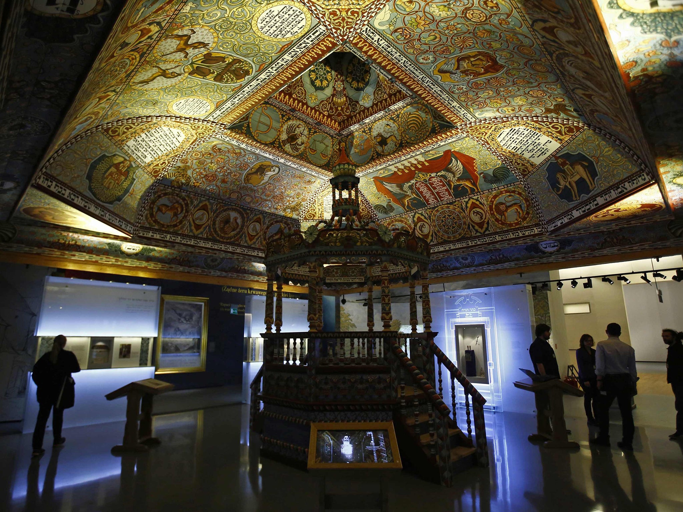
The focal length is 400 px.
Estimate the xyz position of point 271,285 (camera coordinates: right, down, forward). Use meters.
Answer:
(-1.21, 0.50, 6.90)

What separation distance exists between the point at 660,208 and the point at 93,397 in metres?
11.7

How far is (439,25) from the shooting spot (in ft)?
16.8

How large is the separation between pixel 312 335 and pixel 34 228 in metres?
6.12

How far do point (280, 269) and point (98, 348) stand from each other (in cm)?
453

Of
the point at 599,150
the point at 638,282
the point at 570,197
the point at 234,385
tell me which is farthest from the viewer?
the point at 638,282

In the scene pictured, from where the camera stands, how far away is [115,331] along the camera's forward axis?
8.95 m

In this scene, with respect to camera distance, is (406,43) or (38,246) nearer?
(406,43)

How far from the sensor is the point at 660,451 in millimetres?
5840

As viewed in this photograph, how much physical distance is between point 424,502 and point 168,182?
24.9 ft

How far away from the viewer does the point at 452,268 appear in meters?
11.3

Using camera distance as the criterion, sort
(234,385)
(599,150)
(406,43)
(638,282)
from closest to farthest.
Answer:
(406,43), (599,150), (234,385), (638,282)

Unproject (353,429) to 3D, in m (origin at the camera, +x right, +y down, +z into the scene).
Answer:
(0.10, 1.47, 3.39)

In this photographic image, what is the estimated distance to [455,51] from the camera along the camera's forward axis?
18.1 feet

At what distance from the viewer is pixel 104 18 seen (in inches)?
114

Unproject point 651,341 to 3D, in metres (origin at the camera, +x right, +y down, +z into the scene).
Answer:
(11.96, 3.31, 15.45)

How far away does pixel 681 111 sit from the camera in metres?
3.84

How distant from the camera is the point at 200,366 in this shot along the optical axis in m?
10.3

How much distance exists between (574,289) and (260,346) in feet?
41.9

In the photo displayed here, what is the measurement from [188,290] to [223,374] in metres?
2.41

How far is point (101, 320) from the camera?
878 cm

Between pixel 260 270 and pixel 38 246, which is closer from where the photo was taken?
pixel 38 246

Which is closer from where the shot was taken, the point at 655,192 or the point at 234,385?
the point at 655,192
